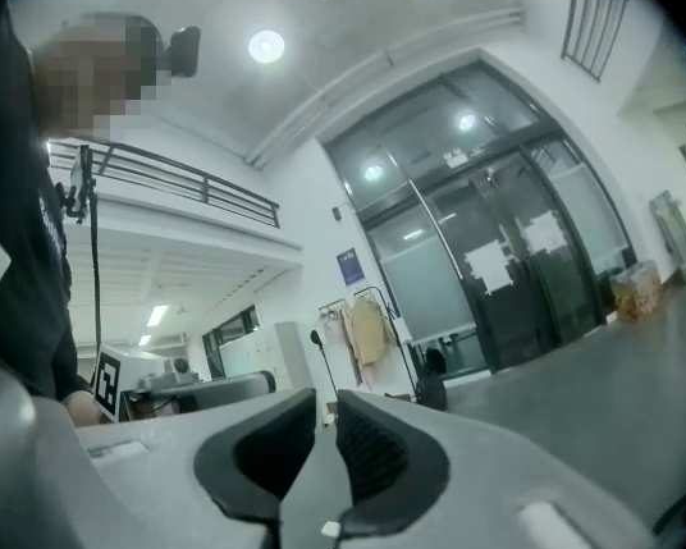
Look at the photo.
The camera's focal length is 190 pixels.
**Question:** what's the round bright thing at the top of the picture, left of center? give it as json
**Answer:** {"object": "ceiling light"}

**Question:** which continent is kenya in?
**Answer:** africa

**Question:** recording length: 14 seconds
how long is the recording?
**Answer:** the recording is 14 seconds long.

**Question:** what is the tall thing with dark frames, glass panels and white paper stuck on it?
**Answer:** it's a set of glass entrance doors.

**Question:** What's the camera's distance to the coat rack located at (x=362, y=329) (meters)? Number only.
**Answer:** 2.06

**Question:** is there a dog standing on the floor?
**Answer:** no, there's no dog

